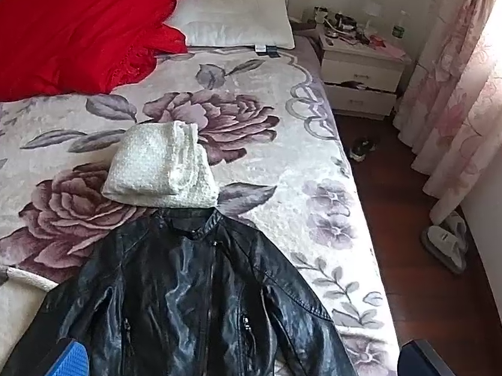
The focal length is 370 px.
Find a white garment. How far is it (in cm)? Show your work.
Location: (161, 167)
Opposite edges: (110, 164), (207, 164)
Size in pixels = 207 - 110 = 97 px
Actual size ≈ 24.2 cm
Depth = focal length · actual size / size in pixels = 370 · 24.2 / 97 = 92.3 cm
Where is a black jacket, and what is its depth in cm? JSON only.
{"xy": [184, 305], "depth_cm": 73.2}
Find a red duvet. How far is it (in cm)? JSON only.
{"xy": [77, 24], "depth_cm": 108.7}
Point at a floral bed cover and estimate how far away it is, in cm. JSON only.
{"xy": [34, 159], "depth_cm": 96.9}
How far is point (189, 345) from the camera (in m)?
0.683
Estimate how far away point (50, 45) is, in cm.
108.4
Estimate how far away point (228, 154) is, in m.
1.030
